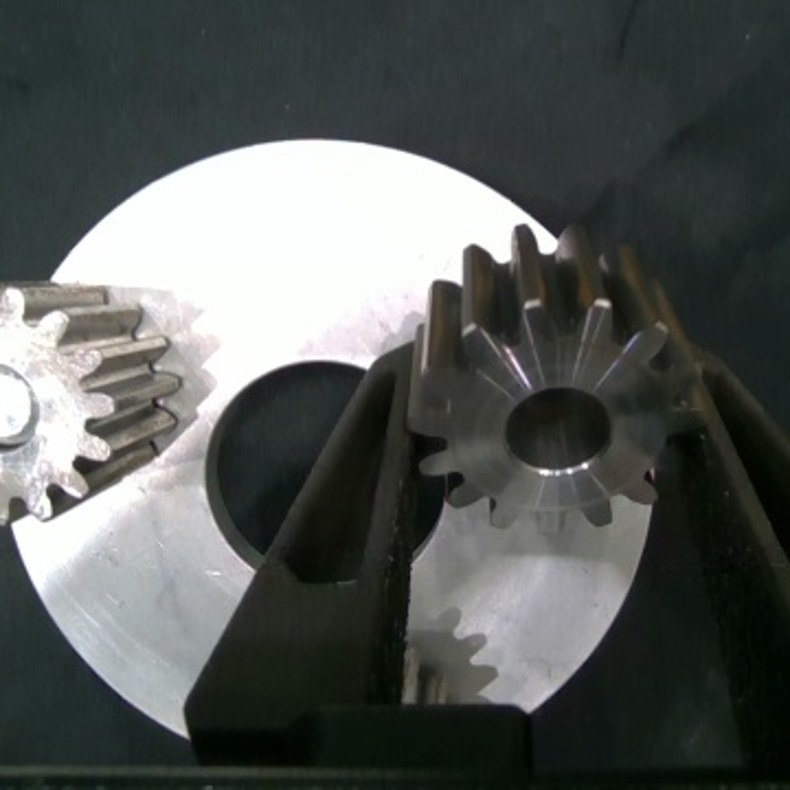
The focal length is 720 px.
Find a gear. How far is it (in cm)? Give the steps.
Pixel: (29, 387)
Edges: (25, 284), (25, 510)
Span in the image = 510 − 284 = 226 px
Actual span ≈ 3.9 cm
Depth = focal length × actual span ÷ span in the image = 720 × 3.9 ÷ 226 = 12.4 cm
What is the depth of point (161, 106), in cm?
14.4
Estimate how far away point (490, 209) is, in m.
0.13
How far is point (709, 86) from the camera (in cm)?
14.2
